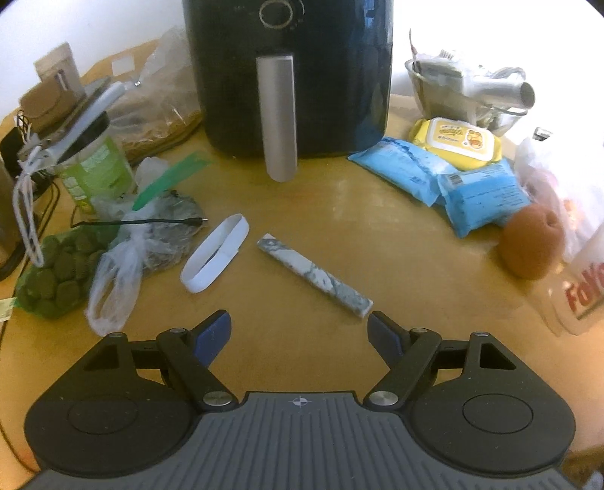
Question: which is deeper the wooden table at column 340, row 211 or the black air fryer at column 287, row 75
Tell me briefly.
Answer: the wooden table

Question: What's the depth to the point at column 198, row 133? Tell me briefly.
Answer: About 40.6 cm.

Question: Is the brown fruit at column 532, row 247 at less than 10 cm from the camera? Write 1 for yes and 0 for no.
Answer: 0

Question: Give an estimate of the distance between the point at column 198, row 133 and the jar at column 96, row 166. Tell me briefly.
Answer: 18.8 cm or so.

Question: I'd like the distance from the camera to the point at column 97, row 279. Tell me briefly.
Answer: Maybe 21.5 cm.

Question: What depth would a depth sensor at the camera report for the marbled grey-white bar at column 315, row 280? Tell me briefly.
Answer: 23.4 cm.

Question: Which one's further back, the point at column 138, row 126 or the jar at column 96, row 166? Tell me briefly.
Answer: The point at column 138, row 126 lies farther out.

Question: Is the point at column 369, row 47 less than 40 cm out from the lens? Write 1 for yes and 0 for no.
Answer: 1

